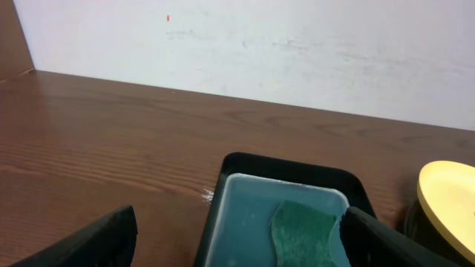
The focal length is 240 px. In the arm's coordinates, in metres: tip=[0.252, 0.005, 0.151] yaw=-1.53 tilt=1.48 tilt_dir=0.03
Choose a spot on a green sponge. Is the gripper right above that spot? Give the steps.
Green sponge: at (302, 225)
Spot straight below the gripper: below the picture
Error right in the picture ≈ 0.087 m
Error up in the picture ≈ 0.108 m
Picture right, in the arm's axes = (cos(yaw), sin(yaw)) = (cos(-1.53), sin(-1.53)) = (0.041, -0.999)
Picture up, in the arm's axes = (-sin(yaw), cos(yaw)) = (0.999, 0.041)
Move = error right · picture right + error up · picture up = 0.087 · (0.041, -0.999) + 0.108 · (0.999, 0.041) = (0.111, -0.082) m
New position = tip + move = (0.252, 0.005) + (0.111, -0.082) = (0.363, -0.077) m
Distance to move = √(0.111² + (-0.082)²) = 0.138 m
Lined up (within 0.02 m)? 0.138 ≥ 0.02, so no
